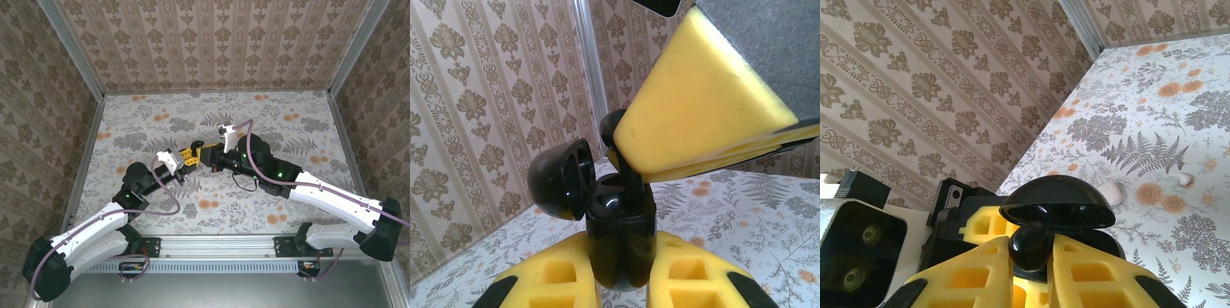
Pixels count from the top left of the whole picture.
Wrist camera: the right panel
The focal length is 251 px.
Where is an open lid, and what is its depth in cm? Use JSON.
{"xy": [1057, 199], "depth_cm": 9.2}
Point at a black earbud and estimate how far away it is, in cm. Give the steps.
Location: (1030, 247)
Edge pixels: (1016, 265), (1046, 227)
Apparent span = sqrt((1046 - 1016)^2 + (265 - 227)^2) = 48 px
True span ≈ 1.5 cm
Depth = focal length * true span / apparent span = 251 * 1.5 / 48 = 7.8 cm
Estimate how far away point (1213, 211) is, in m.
0.337
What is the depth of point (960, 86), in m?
0.631
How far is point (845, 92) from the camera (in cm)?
51.0
